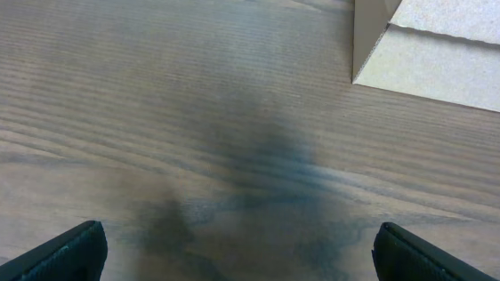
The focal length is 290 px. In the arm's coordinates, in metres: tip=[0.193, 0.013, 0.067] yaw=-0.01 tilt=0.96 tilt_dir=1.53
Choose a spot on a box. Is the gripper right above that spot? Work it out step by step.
Box: at (438, 20)
Where the gripper would land: (229, 262)
Offset right in the image ≈ 0.117 m
Offset up in the image ≈ 0.124 m
Image right, in the arm's axes = (cos(yaw), sin(yaw)) = (cos(-0.01), sin(-0.01)) = (1.000, -0.010)
Image up, in the arm's axes = (-sin(yaw), cos(yaw)) = (0.010, 1.000)
Move = offset right · image right + offset up · image up = 0.117 · (1.000, -0.010) + 0.124 · (0.010, 1.000) = (0.118, 0.123) m
Target = tip + move = (0.193, 0.013) + (0.118, 0.123) = (0.311, 0.136) m
Distance to move = √(0.118² + 0.123²) = 0.170 m
Lined up (within 0.02 m)? 0.170 ≥ 0.02, so no
